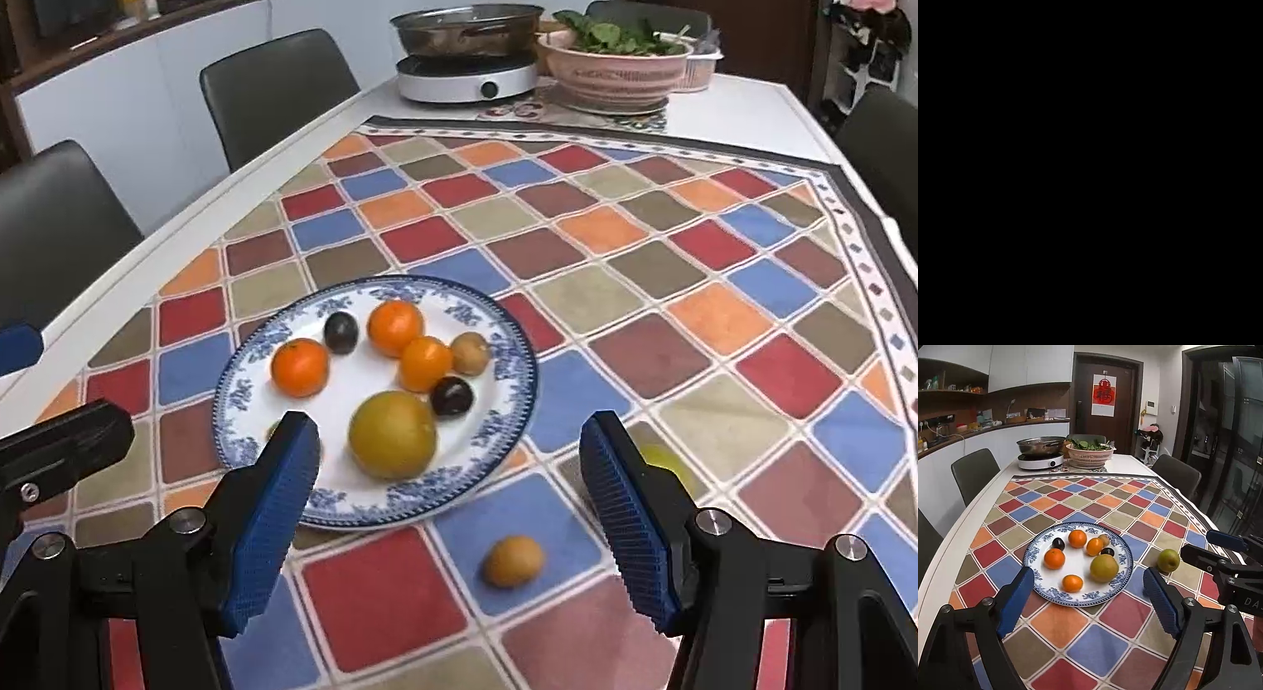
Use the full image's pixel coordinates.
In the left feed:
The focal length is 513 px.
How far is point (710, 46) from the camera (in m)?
0.808
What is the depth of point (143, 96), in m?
0.975
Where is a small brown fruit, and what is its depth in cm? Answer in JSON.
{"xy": [469, 350], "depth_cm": 32.6}
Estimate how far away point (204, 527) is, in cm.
7.4
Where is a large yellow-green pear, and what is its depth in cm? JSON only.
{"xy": [394, 433], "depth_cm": 25.5}
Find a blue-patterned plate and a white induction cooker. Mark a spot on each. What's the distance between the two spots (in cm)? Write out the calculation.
Blue-patterned plate: at (508, 374), depth ≈ 32.4 cm
White induction cooker: at (469, 76), depth ≈ 75.2 cm
Offset in the image plane ≈ 37.9 cm
Depth offset = 75.2 - 32.4 = 42.8 cm
Total distance = sqrt(offset in the image plane^2 + depth offset^2) = sqrt(37.9^2 + 42.8^2) = 57.2 cm
